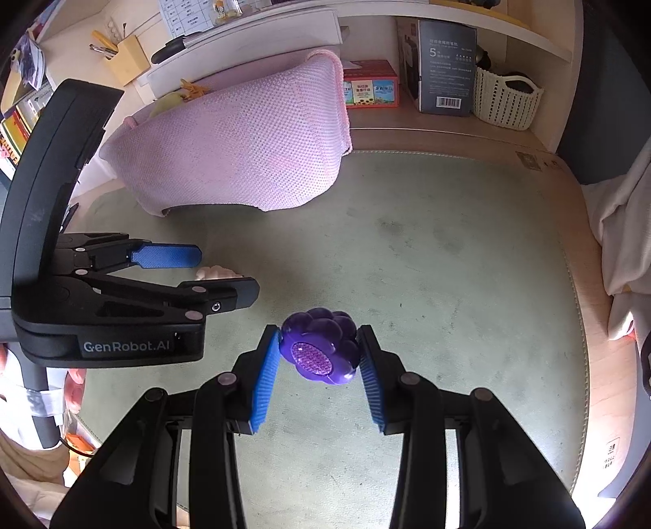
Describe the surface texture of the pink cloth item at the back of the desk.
It has a fine, waffle-like woven texture.

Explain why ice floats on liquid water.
Ice floats because water expands as it freezes, making ice less dense than liquid water.

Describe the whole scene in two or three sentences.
A black gripper with blue pads holds a purple, bumpy toy above a desk covered by a greyish-green mat. Behind it are a pink cloth item, a red box, a dark box and a white basket. A second black gripper device, with a hand near it, is on the left.

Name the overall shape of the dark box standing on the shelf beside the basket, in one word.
Rectangular

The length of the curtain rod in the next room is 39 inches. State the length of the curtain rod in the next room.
39 inches

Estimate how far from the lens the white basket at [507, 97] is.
Approx. 202 mm.

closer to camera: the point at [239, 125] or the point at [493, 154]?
The point at [239, 125].

